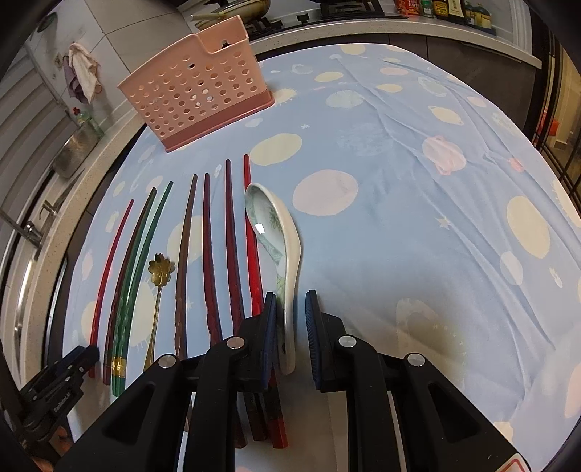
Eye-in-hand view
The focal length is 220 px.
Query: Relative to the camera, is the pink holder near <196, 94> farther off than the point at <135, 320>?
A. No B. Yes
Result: B
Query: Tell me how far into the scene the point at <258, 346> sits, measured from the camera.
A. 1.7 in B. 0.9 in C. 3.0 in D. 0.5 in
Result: C
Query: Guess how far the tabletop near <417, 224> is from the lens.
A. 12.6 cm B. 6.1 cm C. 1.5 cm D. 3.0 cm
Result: A
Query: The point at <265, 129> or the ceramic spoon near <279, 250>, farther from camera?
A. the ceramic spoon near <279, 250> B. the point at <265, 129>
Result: B
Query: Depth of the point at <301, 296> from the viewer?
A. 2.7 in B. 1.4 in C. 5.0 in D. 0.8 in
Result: C
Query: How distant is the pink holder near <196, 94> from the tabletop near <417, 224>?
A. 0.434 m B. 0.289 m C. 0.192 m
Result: B
